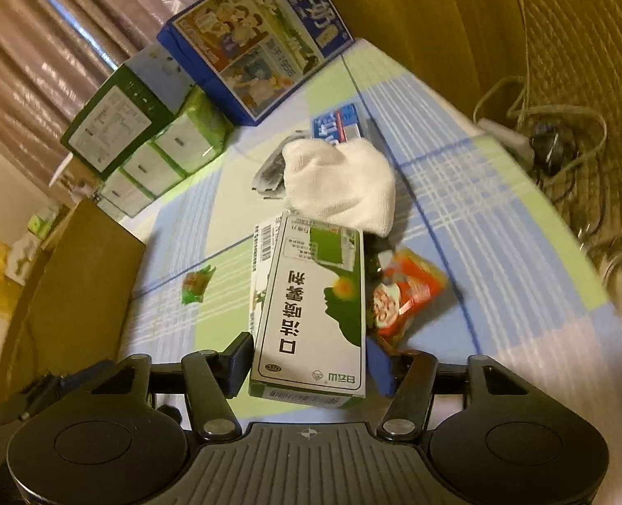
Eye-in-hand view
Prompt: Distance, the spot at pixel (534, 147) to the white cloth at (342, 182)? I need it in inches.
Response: 23.6

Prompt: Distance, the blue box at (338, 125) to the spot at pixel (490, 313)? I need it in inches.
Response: 8.5

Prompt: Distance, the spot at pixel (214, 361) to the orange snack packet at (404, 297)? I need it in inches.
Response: 4.3

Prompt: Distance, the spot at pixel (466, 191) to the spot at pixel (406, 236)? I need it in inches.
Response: 2.4

